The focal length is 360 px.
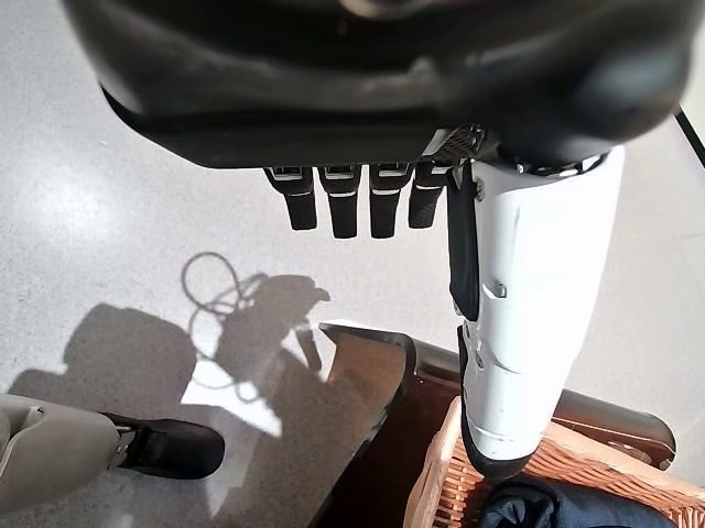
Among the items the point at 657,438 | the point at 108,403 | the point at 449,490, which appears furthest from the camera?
the point at 108,403

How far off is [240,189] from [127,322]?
246mm

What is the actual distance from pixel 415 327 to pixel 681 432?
67.4 centimetres

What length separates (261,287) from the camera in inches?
20.77

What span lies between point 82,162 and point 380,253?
18.14 inches

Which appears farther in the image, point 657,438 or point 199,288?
point 199,288

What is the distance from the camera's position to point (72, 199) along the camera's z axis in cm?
47.7

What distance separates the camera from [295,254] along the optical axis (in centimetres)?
56.3

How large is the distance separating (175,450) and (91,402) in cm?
12.0

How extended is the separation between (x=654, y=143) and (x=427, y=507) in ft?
4.14

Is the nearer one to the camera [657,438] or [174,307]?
[657,438]

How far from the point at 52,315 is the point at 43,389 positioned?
87 millimetres

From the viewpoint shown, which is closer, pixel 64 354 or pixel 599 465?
pixel 599 465

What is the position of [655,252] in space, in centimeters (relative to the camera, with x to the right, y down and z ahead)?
(73.9, -1.7, 89.5)

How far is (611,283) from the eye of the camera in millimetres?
812

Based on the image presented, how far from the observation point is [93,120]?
1.694ft

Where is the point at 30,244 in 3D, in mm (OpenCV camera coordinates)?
(-424, -18, 446)

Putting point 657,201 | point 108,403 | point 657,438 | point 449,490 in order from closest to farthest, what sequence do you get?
point 449,490, point 657,438, point 108,403, point 657,201

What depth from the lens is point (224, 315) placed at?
49.7 cm

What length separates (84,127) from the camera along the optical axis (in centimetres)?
51.0

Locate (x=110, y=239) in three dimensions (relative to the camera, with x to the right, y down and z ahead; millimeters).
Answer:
(-343, -27, 478)

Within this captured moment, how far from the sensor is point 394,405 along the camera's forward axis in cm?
22.1

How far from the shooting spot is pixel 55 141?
49.1 centimetres
